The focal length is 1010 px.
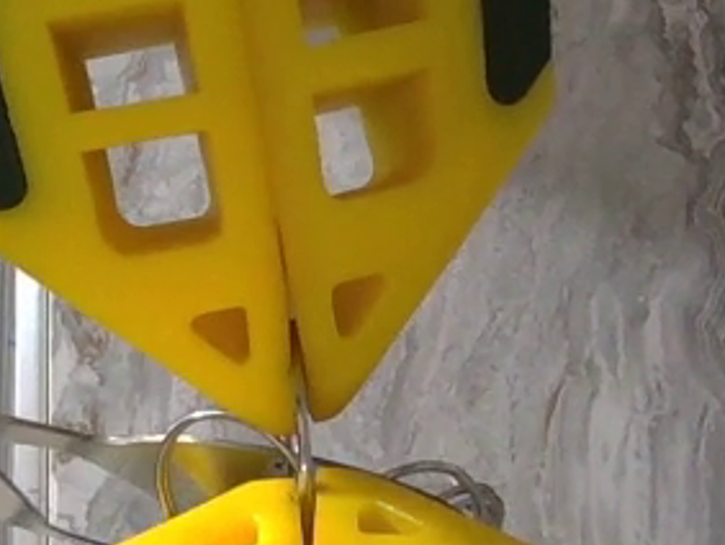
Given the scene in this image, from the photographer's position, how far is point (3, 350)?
0.353 meters

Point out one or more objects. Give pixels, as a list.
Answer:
- ring (304,435)

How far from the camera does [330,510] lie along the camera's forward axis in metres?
0.086

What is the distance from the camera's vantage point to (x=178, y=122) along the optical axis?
0.078 meters

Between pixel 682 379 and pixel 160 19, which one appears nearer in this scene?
pixel 160 19

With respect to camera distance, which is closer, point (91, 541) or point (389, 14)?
point (389, 14)

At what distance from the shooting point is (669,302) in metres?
0.405

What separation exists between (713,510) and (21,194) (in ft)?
1.145

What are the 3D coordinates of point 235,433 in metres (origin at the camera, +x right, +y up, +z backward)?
(-0.044, -0.054, -0.354)

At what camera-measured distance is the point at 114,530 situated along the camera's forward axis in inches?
13.34

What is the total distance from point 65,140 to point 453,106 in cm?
3.2

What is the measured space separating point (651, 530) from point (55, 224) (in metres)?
0.332

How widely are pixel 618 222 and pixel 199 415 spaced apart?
185 millimetres

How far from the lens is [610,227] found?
41.2 cm

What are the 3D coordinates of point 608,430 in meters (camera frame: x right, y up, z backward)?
(0.089, -0.056, -0.382)

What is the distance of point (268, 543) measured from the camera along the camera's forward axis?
80 mm

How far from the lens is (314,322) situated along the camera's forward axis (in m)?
0.089

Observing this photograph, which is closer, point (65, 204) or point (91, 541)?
point (65, 204)
